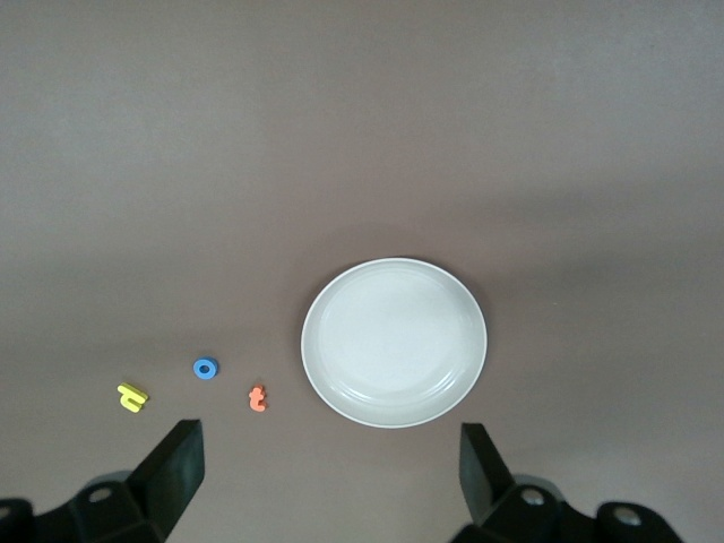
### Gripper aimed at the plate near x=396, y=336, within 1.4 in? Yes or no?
no

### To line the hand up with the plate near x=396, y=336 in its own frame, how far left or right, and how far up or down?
You'd move 1.9 in to the right and 1.9 in down.

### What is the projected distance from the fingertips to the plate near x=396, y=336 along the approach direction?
12.5 in from the fingertips.

